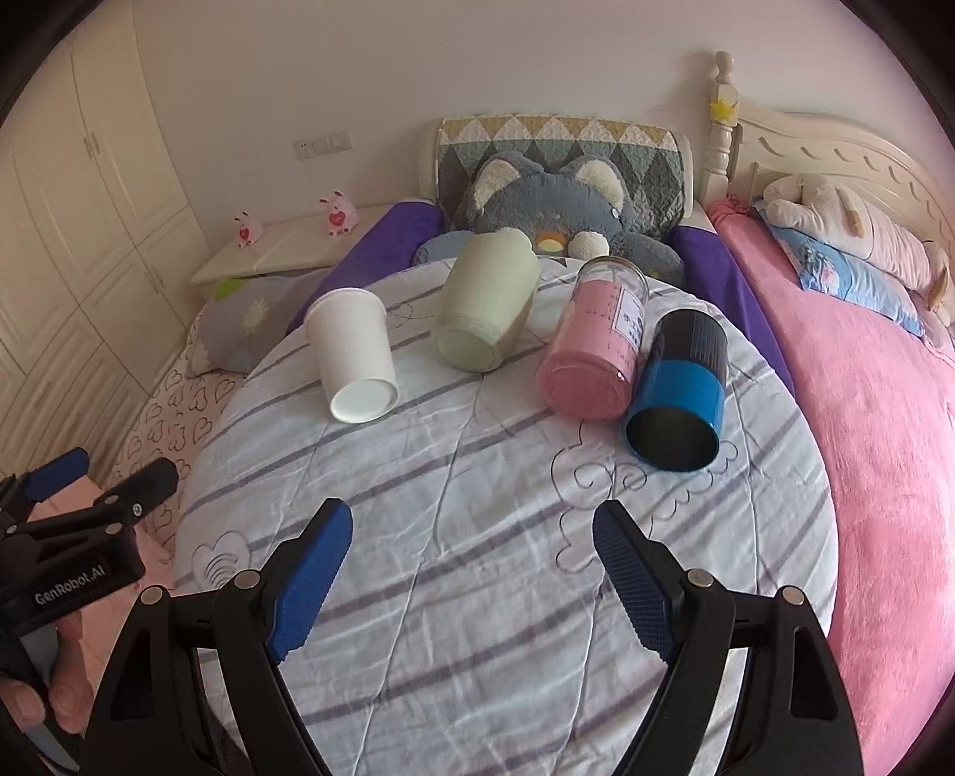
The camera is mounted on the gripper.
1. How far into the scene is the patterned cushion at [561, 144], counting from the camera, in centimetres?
74.0 centimetres
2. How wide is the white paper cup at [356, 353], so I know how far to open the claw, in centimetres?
5.8 centimetres
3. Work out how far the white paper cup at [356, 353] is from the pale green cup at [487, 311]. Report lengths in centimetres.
9.9 centimetres
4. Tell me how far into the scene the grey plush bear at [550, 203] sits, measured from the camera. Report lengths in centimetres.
72.3 centimetres
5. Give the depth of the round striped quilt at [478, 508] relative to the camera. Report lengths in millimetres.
227 millimetres
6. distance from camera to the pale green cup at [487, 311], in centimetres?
26.2 centimetres
